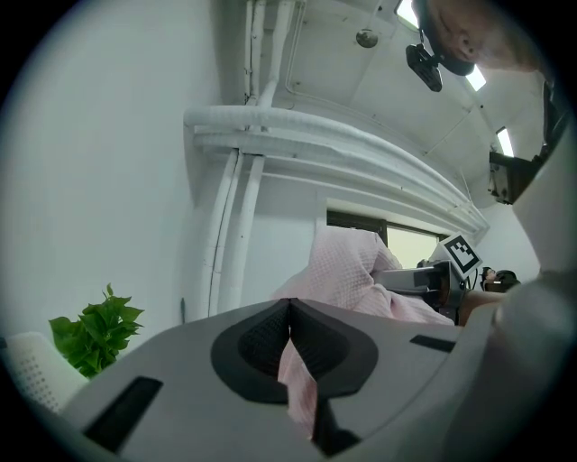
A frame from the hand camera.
Prompt: If you measured from the camera, would the point at (186, 177) or the point at (280, 349) be closer? Answer in a sentence.
Response: In the depth comparison of the point at (186, 177) and the point at (280, 349), the closer one is the point at (280, 349).

Prompt: how far behind the point at (288, 115), depth-wise, is the point at (273, 282)? A rough figure will do. Answer in a sentence.
Response: Seen from the camera, the point at (273, 282) lies further off than the point at (288, 115) by about 34 centimeters.

Prompt: So how far away from us is the point at (198, 285) in this picture? A rough figure will do. Answer in a sentence.
Response: From the lens, the point at (198, 285) is about 96 centimeters away.

Prompt: Tell me the distance between the point at (186, 177) and the point at (328, 185). A rough figure will do. Answer in a sentence.
Response: The segment joining the point at (186, 177) and the point at (328, 185) has a length of 125 centimeters.

